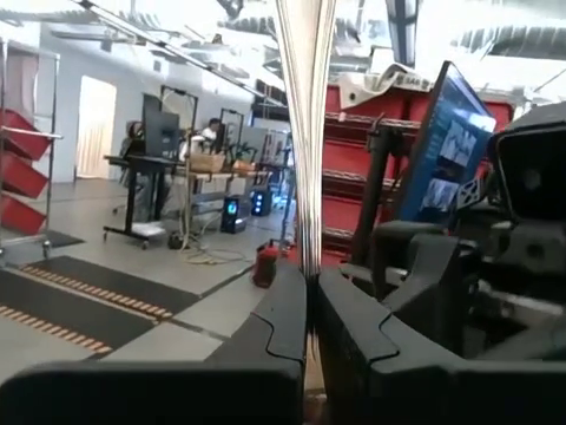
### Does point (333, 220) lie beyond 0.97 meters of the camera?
yes

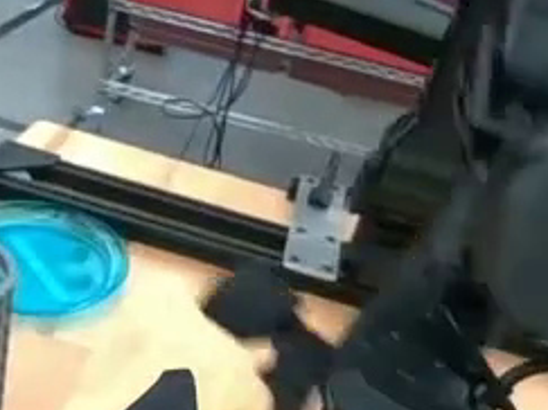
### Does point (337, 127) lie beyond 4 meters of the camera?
no

